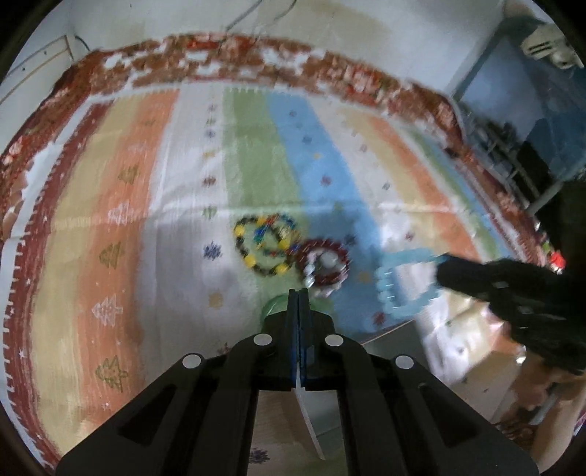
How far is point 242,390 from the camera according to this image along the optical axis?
5.6 centimetres

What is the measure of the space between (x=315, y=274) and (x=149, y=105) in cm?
50.9

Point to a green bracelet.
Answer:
(273, 306)

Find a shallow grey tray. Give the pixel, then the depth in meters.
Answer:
(388,333), 0.190 meters

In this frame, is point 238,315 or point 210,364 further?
point 238,315

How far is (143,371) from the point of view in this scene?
0.511ft

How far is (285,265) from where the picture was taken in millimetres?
276

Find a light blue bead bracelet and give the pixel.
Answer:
[403, 284]

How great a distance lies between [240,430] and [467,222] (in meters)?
0.679

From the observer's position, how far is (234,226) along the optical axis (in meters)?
0.280

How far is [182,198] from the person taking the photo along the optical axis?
275mm

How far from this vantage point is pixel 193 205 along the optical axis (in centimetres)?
27.6

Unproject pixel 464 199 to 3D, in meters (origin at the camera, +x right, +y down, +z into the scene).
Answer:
(0.539, -0.138, 0.568)

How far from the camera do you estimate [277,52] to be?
65.3 centimetres

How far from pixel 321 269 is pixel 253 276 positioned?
8.8cm

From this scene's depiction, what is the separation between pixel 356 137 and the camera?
504 millimetres

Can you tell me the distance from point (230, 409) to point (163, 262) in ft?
0.733

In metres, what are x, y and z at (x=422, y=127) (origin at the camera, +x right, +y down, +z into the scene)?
(0.563, -0.512, 0.802)

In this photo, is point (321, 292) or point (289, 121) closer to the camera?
point (321, 292)
